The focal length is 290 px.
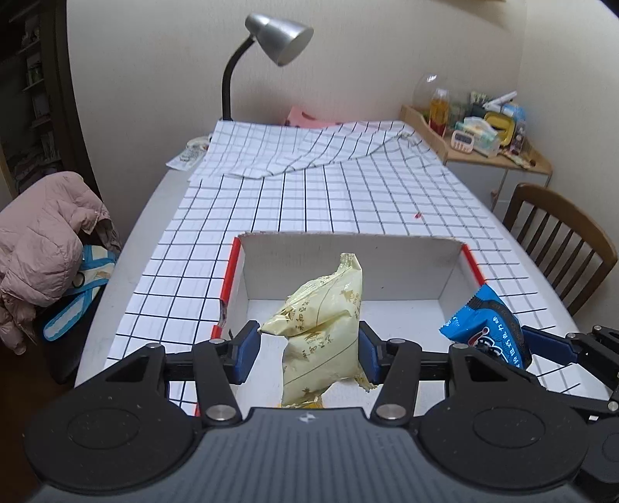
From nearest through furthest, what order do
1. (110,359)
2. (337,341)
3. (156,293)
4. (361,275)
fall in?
(337,341)
(361,275)
(110,359)
(156,293)

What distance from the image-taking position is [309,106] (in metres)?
0.925

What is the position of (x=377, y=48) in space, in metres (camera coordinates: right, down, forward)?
(0.247, -0.727, 0.791)

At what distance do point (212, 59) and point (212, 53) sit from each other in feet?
0.074

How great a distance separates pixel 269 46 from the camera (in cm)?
56.5

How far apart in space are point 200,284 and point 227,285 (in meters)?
0.158

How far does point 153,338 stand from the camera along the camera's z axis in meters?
0.325

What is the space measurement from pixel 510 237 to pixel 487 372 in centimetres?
58.1

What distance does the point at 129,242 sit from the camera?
46.3 centimetres

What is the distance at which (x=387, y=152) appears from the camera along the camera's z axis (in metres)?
0.765

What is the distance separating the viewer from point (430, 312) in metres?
0.370

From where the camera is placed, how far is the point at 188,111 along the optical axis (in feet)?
2.813

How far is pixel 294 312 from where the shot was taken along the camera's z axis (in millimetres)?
143

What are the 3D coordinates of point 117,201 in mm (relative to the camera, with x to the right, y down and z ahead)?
(-801, -240, 1026)

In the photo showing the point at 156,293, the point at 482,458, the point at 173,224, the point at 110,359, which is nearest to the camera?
the point at 482,458

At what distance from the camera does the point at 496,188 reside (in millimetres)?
841

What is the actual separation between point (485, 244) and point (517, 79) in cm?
103.0

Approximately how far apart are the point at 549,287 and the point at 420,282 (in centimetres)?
31.2

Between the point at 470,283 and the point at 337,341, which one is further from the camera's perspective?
the point at 470,283

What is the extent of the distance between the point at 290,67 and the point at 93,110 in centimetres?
75.1

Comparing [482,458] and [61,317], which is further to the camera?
[61,317]

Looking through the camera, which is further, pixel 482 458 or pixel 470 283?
pixel 470 283

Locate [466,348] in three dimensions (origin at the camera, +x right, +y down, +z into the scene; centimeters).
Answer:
(5.8, 3.3, 8.9)
